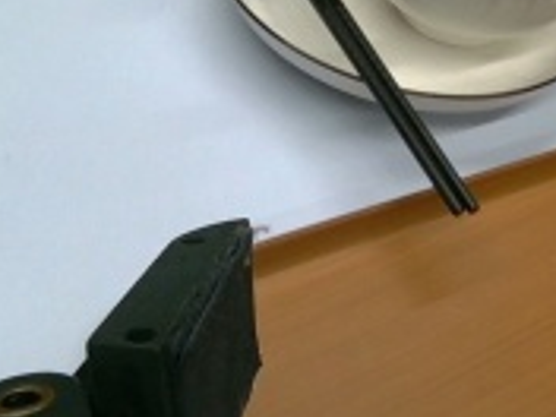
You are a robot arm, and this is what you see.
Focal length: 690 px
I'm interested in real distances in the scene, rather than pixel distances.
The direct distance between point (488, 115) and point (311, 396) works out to 6.1 inches.
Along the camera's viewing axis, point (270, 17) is 11.8 inches out.
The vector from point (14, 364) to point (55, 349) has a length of 0.5 inches.
